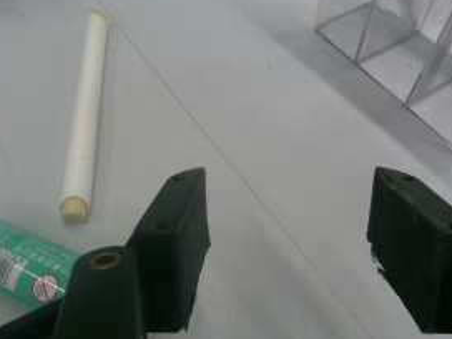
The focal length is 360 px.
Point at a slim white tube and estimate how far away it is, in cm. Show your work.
Pixel: (85, 122)
Opposite edges: (73, 115), (99, 117)
Apparent span = sqrt((99 - 73)**2 + (117 - 115)**2) = 26 px
Actual span ~ 1.3 cm
Depth = focal length * actual span / apparent span = 360 * 1.3 / 26 = 18.0 cm
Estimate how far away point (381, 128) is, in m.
0.195
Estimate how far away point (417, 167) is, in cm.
18.3
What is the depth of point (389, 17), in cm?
19.4
